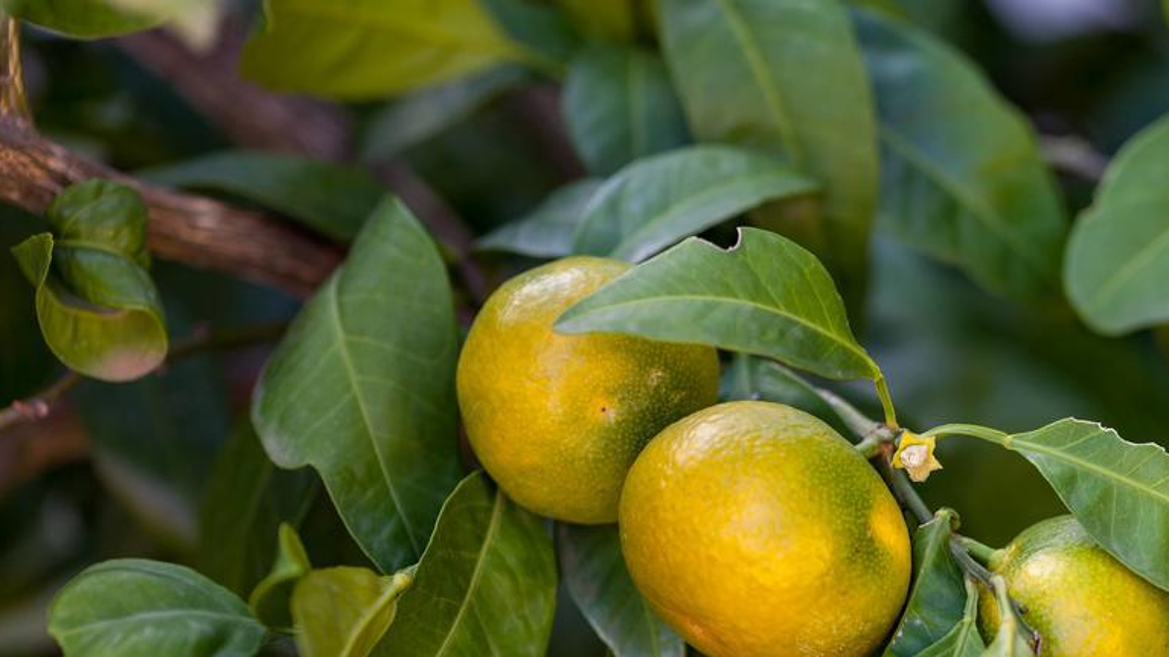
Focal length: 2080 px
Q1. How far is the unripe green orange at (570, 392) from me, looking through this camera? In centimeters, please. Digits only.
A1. 41.5

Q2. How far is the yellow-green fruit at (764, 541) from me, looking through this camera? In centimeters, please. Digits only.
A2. 38.8

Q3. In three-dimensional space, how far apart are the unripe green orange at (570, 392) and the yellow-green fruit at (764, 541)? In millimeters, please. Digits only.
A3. 55

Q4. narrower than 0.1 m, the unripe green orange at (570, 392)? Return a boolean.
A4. true

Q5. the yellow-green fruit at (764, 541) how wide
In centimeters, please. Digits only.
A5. 5.7

